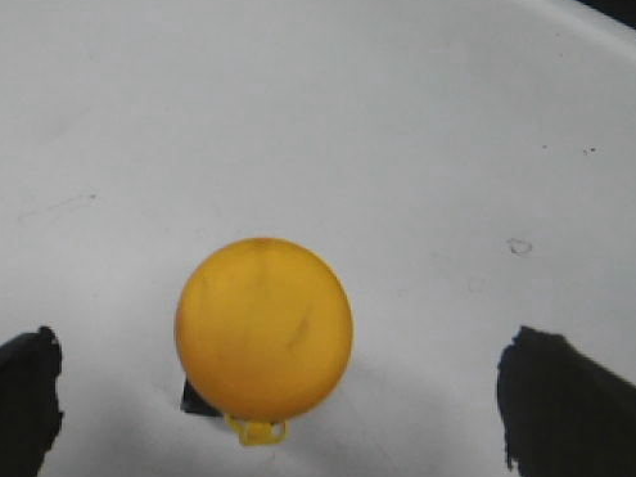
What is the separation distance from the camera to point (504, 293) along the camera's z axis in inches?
8.98

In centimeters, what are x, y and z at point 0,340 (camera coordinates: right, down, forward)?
(-9.6, 3.1, 18.8)

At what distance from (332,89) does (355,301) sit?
0.081 meters

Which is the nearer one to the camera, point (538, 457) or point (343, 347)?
point (538, 457)

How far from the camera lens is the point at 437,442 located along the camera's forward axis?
207mm

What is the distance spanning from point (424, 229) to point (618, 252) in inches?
2.97

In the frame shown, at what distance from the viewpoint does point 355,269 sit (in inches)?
8.61

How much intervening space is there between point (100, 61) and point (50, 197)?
54 millimetres

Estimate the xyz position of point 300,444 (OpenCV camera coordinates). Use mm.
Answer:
(-6, 64, 198)

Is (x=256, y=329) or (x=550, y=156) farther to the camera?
(x=550, y=156)

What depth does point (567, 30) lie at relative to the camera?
10.59 inches

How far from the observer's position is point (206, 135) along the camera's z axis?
0.221 meters

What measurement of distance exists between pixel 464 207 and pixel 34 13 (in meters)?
0.170

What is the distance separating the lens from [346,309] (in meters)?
0.139

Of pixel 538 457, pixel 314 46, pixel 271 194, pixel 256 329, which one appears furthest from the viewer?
pixel 314 46

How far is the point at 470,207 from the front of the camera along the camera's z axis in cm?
23.6

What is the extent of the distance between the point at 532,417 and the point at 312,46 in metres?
0.174

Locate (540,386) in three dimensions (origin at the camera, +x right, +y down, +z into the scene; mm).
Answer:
(36, 24, 105)

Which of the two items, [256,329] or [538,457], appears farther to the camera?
[256,329]

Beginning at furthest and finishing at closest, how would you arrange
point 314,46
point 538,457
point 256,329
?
point 314,46, point 256,329, point 538,457

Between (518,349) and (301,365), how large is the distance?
43 millimetres

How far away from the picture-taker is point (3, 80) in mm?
211

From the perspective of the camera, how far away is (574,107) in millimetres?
258
